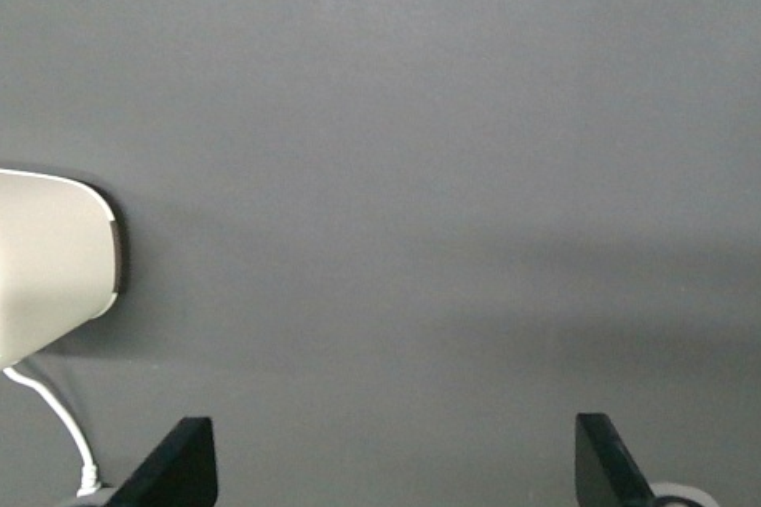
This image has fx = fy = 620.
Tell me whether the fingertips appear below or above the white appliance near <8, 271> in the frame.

Below.

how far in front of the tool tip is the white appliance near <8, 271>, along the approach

Approx. 26.6 cm.

